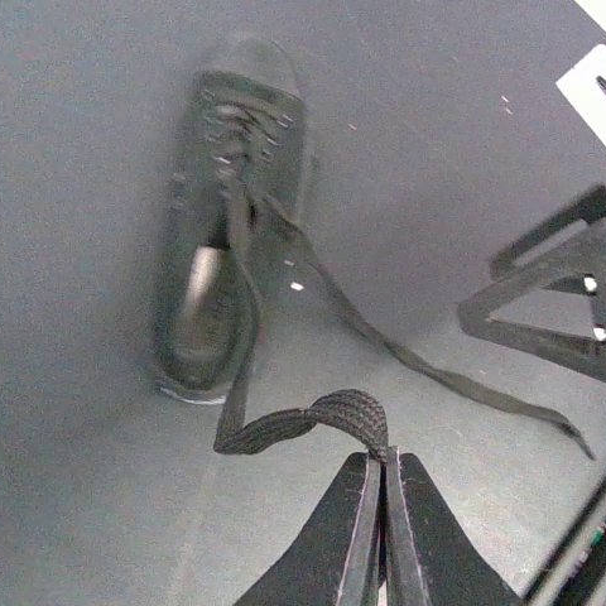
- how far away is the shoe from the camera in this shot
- The shoe sits about 30.0 centimeters away.
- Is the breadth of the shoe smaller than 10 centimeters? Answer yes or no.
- Yes
